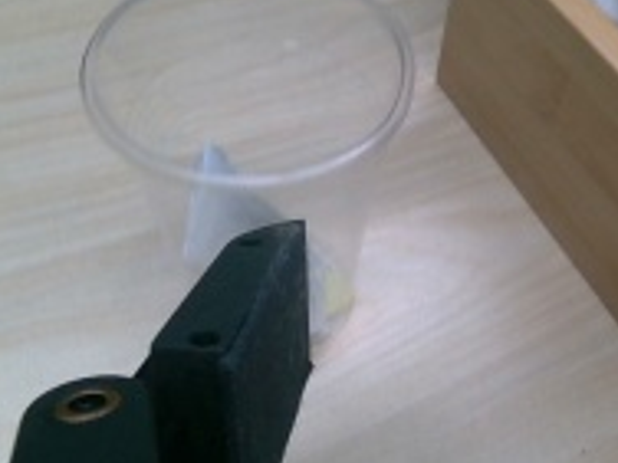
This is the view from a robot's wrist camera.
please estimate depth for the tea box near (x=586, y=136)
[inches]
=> 8.2 in
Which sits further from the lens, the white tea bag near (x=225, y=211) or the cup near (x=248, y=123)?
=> the cup
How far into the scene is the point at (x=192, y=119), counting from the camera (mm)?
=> 201 mm
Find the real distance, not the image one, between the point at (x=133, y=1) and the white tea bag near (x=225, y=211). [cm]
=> 5.5 cm
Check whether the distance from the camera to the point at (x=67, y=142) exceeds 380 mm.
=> no
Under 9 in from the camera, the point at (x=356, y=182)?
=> yes
